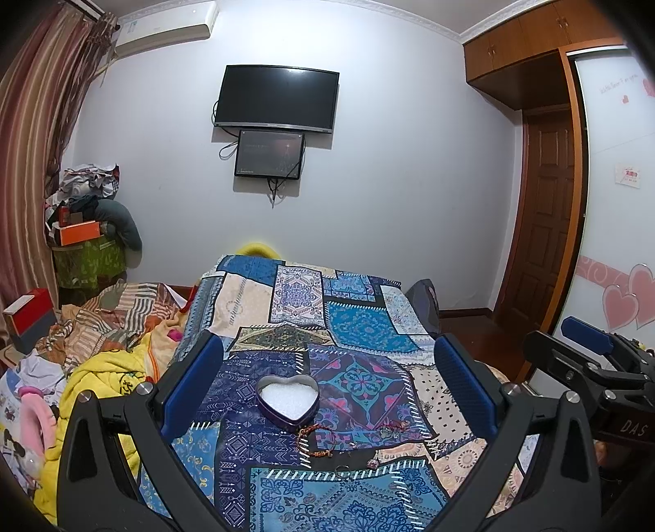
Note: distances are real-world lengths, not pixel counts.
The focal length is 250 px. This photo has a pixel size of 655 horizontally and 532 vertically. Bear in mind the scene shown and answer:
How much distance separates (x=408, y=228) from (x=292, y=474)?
5.526ft

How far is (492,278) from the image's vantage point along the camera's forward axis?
2005 millimetres

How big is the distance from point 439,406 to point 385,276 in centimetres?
144.3

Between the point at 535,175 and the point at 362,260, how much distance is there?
1695 mm

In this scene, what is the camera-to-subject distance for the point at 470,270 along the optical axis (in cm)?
192.8

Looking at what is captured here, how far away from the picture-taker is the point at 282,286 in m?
0.86

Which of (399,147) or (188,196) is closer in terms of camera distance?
(188,196)

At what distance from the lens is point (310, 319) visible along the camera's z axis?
74.9 centimetres

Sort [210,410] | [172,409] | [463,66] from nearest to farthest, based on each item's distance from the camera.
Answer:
[172,409], [210,410], [463,66]

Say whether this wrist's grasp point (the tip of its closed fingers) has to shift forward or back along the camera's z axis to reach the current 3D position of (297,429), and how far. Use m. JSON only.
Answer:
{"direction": "forward", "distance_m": 0.173}

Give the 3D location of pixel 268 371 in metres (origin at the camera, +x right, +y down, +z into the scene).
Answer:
(-0.107, 0.192, 0.410)

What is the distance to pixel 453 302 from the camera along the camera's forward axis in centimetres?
199.6

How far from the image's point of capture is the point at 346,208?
5.252ft

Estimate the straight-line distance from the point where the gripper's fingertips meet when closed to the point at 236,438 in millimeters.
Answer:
281

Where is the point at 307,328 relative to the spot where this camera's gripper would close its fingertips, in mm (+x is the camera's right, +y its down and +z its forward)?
(-56, 140, 528)

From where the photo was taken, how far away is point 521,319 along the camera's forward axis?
161.4 cm

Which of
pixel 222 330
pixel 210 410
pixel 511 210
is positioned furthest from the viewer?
pixel 511 210

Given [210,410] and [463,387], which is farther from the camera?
[210,410]

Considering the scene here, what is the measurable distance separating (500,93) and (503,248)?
141.7cm

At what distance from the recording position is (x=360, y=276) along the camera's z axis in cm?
102.2

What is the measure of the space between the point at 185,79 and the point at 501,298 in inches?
121.45

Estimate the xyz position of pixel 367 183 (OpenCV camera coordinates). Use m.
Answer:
(0.256, -0.522, 1.575)

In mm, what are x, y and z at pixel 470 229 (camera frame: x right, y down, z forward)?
(1151, -280, 1805)

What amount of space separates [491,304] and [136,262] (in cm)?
304.9

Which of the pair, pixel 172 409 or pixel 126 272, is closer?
pixel 172 409

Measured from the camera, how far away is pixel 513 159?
1.70m

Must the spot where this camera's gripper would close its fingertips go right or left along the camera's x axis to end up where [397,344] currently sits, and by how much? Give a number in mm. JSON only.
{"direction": "right", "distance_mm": 198}
